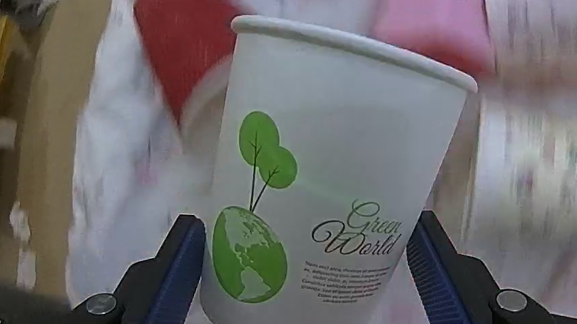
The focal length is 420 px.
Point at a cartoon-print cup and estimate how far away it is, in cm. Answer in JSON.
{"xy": [339, 125], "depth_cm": 8.4}
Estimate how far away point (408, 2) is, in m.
0.192
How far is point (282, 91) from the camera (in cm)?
8.6
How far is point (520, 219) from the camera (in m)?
0.156
